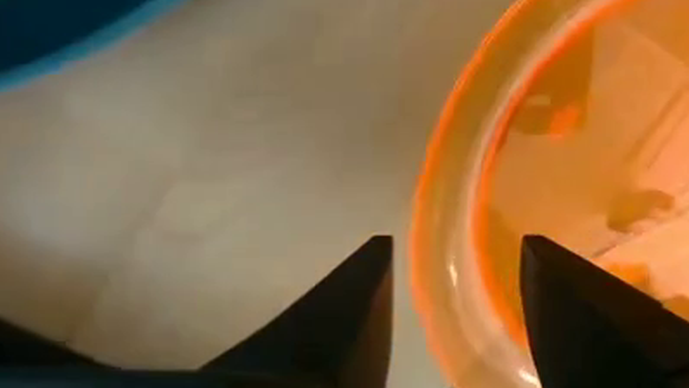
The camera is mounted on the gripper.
Operator: What's the range from the camera to point (x=118, y=260)?
Robot: 148 mm.
Operator: How far does point (x=404, y=104) sit from point (x=456, y=23)?
Robot: 22 mm.
Operator: Work out how far point (x=556, y=82) is from the camera's viewpoint.
Robot: 127 mm.
Operator: What's the 3D distance point (x=90, y=328) to point (x=118, y=260)?
Robot: 24 mm.
Operator: How far away from the viewer does point (x=456, y=23) sit?
Robot: 121 mm.
Operator: distance camera point (x=329, y=291)
Robot: 80 mm.
Operator: Where along the depth axis is point (x=404, y=104), counting from the camera?
Robot: 130 mm.
